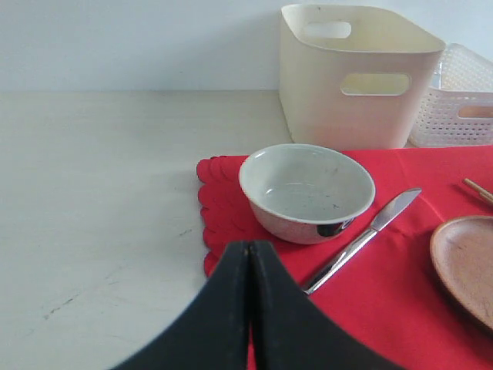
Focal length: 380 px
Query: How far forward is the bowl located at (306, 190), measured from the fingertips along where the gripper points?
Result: About 26.9 centimeters along the axis.
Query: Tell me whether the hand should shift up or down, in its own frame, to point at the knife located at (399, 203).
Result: Shift down.
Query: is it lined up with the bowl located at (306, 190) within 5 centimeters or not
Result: No
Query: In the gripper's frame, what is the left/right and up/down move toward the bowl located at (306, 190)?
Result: Move the gripper 6.4 centimeters right and 9.2 centimeters down.
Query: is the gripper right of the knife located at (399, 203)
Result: No
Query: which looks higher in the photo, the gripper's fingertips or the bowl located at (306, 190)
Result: The bowl located at (306, 190) is higher in the photo.
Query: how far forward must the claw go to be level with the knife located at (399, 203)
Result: About 25.8 centimeters, forward only.
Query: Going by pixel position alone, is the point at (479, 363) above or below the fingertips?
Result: In the frame, the point at (479, 363) is below the fingertips.
